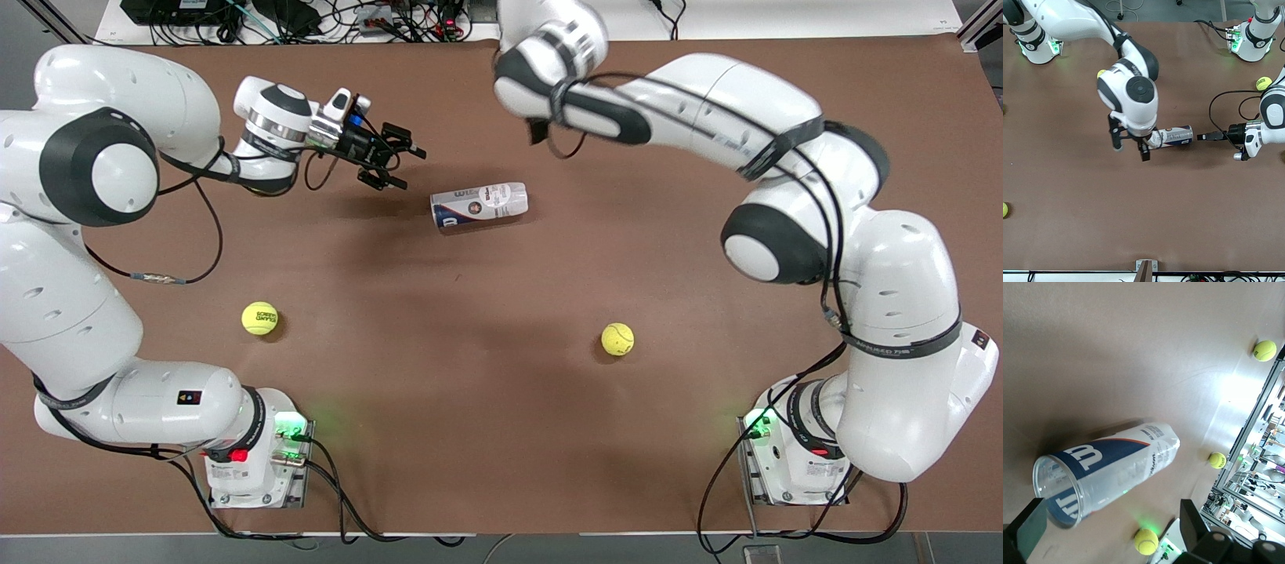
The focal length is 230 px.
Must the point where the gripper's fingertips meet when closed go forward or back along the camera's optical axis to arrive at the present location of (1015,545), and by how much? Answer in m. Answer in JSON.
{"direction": "back", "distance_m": 0.053}

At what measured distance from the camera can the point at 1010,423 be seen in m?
0.187

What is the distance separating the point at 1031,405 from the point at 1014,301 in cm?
8.2

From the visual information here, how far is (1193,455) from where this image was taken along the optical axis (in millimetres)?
756

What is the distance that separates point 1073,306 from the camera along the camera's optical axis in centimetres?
19.2

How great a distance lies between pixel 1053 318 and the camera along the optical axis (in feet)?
0.597

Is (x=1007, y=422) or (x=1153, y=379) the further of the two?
(x=1153, y=379)

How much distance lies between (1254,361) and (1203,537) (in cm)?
97.0

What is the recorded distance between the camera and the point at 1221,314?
0.464 meters

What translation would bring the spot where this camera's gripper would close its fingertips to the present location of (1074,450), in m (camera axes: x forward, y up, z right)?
(0.064, 0.036, -0.047)

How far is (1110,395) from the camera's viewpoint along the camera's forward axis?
0.930 ft

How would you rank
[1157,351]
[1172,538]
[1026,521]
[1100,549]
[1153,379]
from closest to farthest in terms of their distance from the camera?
[1026,521]
[1157,351]
[1153,379]
[1100,549]
[1172,538]

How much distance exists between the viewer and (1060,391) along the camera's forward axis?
21.8 centimetres

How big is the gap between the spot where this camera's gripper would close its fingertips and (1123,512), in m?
0.339

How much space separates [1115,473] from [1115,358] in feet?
0.428

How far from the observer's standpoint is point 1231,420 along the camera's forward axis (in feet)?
3.530

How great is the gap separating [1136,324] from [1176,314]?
0.090 m

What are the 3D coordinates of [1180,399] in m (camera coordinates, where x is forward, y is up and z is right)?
(0.470, 0.047, 0.072)

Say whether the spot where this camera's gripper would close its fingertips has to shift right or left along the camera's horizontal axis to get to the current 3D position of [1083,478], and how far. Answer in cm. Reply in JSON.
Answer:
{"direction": "left", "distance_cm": 3.3}

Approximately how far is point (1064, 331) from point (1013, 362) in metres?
0.053

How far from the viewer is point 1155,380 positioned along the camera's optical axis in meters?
0.358

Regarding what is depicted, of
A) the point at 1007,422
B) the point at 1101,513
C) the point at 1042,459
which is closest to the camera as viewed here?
the point at 1007,422

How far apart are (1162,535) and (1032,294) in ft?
3.001

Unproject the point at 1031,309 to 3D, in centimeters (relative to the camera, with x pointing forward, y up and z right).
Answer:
(16.4, 8.5, -8.4)

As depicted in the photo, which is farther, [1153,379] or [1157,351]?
[1153,379]

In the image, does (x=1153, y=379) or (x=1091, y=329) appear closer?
(x=1091, y=329)

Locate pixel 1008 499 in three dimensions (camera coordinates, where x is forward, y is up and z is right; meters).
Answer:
(0.217, -0.077, -0.136)
